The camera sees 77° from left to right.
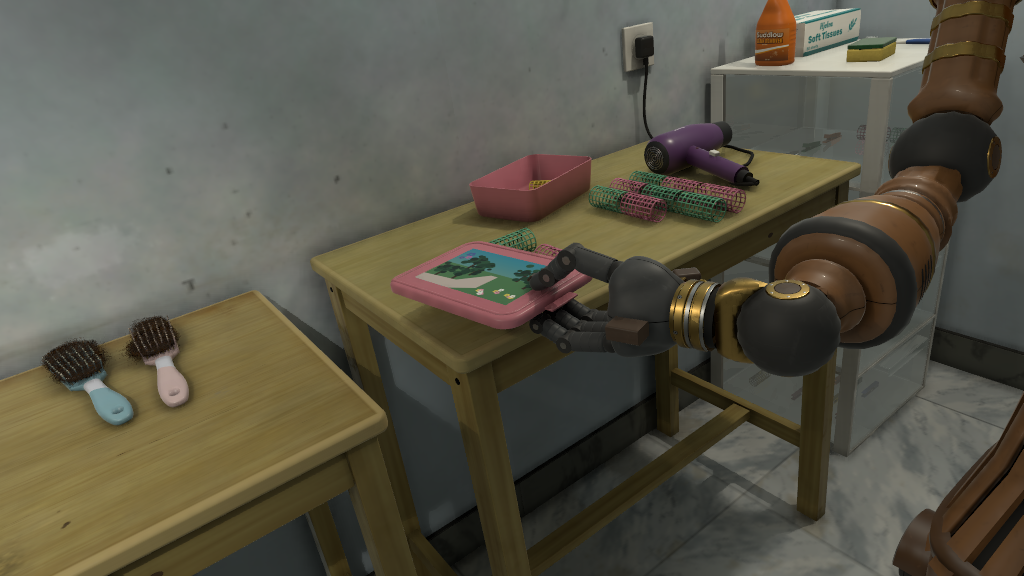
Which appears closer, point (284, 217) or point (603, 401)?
point (284, 217)

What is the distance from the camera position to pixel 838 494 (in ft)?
4.645

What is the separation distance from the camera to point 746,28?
1489mm

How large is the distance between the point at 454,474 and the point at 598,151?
73.3 cm

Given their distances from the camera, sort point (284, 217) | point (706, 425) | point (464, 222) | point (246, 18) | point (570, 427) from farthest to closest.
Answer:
point (570, 427), point (706, 425), point (464, 222), point (284, 217), point (246, 18)

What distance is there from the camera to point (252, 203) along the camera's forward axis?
0.938 metres

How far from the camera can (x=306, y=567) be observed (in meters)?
1.171

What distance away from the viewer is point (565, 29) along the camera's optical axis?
118.5 cm

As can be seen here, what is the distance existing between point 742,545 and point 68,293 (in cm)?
128.2

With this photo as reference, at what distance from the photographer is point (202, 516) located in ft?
1.773

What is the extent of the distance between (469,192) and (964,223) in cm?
130.8

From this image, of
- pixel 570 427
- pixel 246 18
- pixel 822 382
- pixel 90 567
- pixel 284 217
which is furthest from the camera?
pixel 570 427

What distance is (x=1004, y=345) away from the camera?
164.5 centimetres

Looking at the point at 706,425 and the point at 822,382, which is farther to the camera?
the point at 706,425

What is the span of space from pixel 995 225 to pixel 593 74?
43.44 inches

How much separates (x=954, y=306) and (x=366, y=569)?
162.0 cm

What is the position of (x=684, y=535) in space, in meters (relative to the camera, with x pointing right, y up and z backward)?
(0.370, -0.532, -1.371)

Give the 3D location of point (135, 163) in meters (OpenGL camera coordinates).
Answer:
(-0.493, 0.163, -0.837)

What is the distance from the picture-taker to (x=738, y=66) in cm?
140.5

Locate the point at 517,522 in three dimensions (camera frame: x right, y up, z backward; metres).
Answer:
(0.007, -0.293, -0.797)

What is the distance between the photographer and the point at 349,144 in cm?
100.1

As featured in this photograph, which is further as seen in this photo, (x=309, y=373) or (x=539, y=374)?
(x=539, y=374)

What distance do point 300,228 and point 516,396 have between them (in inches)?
23.79
